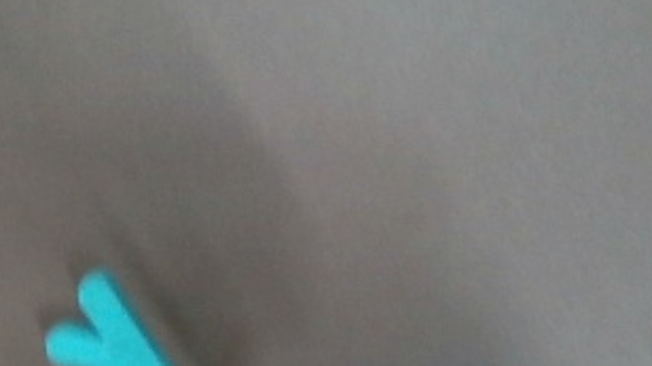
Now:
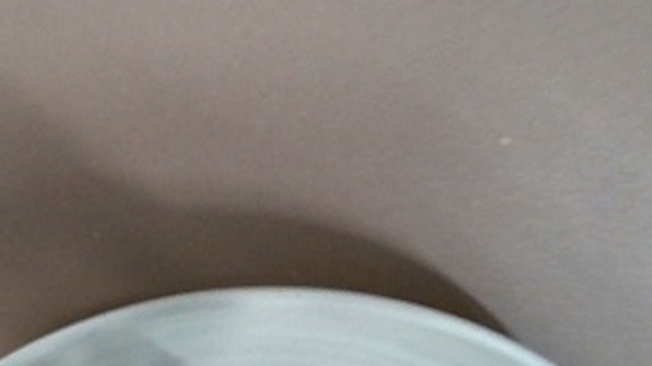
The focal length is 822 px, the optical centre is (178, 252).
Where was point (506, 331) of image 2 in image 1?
out of view
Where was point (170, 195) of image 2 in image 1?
out of view
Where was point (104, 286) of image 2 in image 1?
out of view
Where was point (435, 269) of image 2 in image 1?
out of view
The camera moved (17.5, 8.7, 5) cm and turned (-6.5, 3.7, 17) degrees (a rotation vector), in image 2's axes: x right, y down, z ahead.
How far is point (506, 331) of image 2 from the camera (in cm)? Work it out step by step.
Same point in image 1: out of view, so can't triangulate
Estimated depth ≈ 17.9 cm
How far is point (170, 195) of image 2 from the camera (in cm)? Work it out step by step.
Same point in image 1: out of view, so can't triangulate
Estimated depth ≈ 17.0 cm
